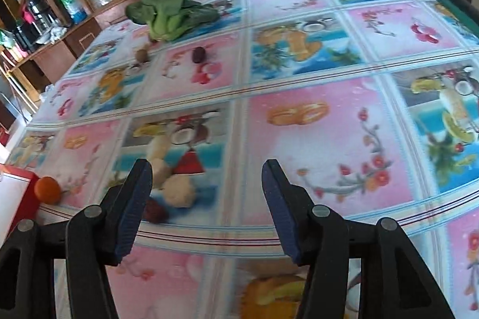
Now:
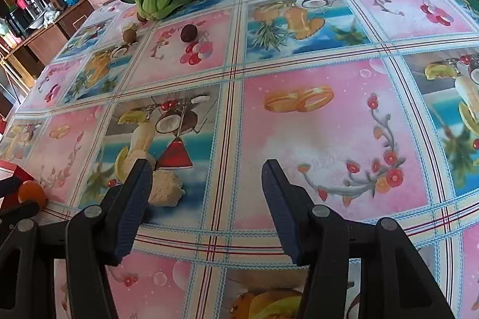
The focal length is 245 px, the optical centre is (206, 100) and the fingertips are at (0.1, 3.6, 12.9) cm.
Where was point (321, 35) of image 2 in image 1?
[318, 57]
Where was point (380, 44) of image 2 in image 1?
[371, 64]
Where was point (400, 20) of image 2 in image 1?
[392, 41]
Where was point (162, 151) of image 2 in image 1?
[177, 160]
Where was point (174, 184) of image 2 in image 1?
[189, 188]
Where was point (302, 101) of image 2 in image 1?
[301, 115]
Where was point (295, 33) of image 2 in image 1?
[295, 55]
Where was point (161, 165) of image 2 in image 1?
[177, 172]
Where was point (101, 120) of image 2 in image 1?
[117, 133]
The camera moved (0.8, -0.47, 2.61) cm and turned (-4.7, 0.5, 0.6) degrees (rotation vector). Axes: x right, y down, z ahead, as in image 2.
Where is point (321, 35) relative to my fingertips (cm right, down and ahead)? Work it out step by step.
Match in image 1: (318, 57)
Lens distortion: too large to triangulate
Depth by eye ≈ 21.2 cm
Right of the camera ≈ 11.1 cm
Down from the camera ≈ -6.3 cm
From the fingertips = (right, down, depth) - fingertips = (11.1, -6.3, 21.2) - (0.1, 3.6, 12.9) = (11.0, -9.9, 8.3) cm
If I closed now, would that point be between the fingertips? no
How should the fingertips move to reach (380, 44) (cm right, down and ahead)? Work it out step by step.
Match in image 1: (371, 64)
Lens distortion: too large to triangulate
Depth by eye ≈ 17.5 cm
Right of the camera ≈ 15.6 cm
Down from the camera ≈ -5.0 cm
From the fingertips = (right, down, depth) - fingertips = (15.6, -5.0, 17.5) - (0.1, 3.6, 12.9) = (15.5, -8.6, 4.6) cm
If I closed now, would that point be between the fingertips? no
